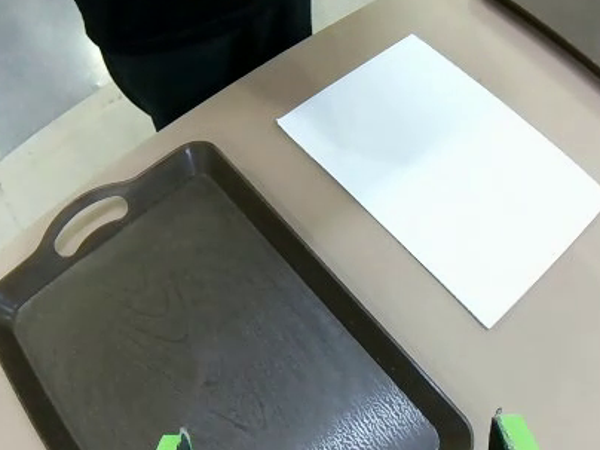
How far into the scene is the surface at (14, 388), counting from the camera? Depth: 16.4 inches.
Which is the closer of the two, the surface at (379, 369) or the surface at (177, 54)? The surface at (379, 369), I think.
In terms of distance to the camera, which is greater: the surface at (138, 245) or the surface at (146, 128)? the surface at (146, 128)
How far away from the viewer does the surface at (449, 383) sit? 16.9 inches, roughly.
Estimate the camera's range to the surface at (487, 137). Roughly 21.4 inches.
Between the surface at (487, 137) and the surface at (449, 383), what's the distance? It's about 10.5 inches.
